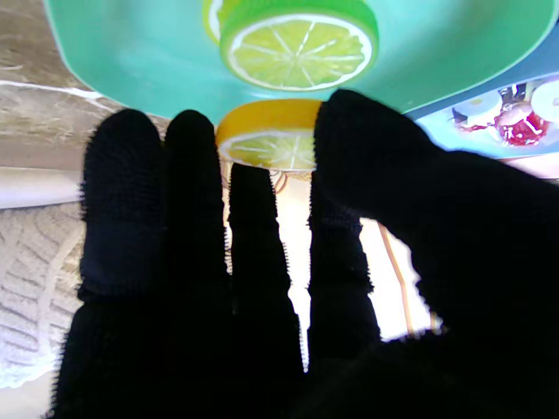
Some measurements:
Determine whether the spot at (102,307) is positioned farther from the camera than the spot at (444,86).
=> no
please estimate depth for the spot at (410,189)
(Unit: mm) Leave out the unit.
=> 65
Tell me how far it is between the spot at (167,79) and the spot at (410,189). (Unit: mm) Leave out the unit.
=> 119
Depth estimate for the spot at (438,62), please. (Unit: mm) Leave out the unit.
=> 125
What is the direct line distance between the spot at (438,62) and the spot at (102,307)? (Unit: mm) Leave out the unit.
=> 140
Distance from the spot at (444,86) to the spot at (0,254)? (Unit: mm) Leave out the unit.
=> 354
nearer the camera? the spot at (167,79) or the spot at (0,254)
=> spot at (167,79)
